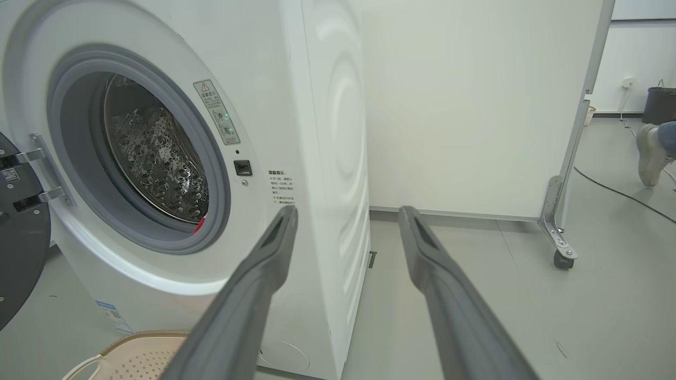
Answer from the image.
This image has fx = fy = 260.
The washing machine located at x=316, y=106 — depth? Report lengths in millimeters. About 325 millimeters.
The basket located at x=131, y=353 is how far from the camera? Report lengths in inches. About 19.6 inches.
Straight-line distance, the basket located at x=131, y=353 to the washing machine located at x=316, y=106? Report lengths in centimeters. About 58.8 centimeters.
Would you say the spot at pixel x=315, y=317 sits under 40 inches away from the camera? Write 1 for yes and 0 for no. 1
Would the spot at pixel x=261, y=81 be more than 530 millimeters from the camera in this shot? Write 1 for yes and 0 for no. 0
